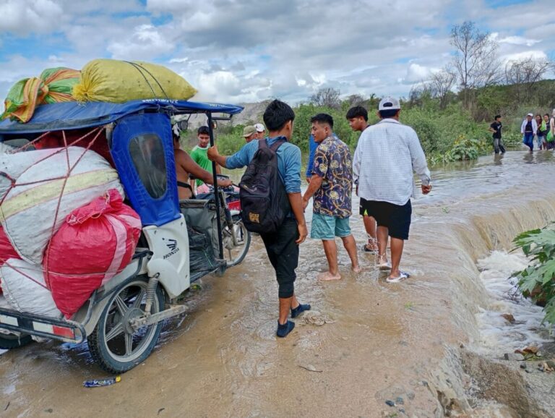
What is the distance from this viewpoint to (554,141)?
1738 cm

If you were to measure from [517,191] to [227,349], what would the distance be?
29.4 ft

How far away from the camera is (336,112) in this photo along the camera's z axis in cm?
2822

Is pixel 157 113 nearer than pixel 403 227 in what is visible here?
Yes

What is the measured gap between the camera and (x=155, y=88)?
3496 mm

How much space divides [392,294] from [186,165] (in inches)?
101

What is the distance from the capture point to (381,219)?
187 inches

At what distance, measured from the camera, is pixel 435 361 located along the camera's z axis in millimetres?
3270

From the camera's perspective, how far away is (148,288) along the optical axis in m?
3.36

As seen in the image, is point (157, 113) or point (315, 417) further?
point (157, 113)

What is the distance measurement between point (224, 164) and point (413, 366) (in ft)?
7.39

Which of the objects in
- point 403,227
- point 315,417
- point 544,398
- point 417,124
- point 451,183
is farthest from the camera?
point 417,124

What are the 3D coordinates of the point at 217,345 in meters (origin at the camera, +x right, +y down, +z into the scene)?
(-0.52, 1.18, 3.61)

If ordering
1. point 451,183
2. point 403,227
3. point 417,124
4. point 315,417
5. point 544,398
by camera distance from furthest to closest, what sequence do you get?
point 417,124, point 451,183, point 403,227, point 544,398, point 315,417

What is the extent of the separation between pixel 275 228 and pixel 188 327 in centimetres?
151

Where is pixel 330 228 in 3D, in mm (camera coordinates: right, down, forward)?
(602, 225, 4730)

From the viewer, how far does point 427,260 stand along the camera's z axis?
550 centimetres

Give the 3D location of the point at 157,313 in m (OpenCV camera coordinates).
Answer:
(-0.98, 0.85, 3.40)

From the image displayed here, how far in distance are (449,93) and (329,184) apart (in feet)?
127

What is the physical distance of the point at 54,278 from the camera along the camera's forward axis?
2.72 m

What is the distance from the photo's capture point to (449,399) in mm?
3055

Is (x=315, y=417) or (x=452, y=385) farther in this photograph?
(x=452, y=385)

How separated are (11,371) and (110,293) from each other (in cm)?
140
